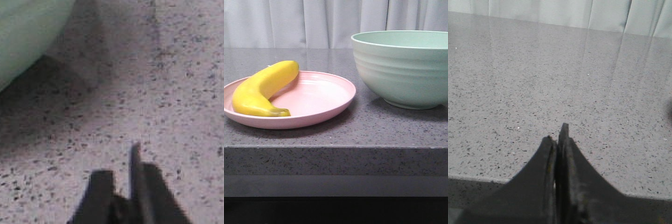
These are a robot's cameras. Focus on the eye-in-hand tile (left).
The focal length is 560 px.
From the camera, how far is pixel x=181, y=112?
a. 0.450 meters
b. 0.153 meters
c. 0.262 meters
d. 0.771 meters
c. 0.262 meters
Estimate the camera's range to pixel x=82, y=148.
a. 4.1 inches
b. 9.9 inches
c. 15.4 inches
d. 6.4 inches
b. 9.9 inches
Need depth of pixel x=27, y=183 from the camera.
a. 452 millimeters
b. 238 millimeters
b. 238 millimeters
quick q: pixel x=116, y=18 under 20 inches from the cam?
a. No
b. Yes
b. Yes
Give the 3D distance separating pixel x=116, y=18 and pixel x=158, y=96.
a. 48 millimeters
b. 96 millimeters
b. 96 millimeters
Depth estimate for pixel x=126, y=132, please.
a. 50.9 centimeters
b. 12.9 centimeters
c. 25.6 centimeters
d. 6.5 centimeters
c. 25.6 centimeters
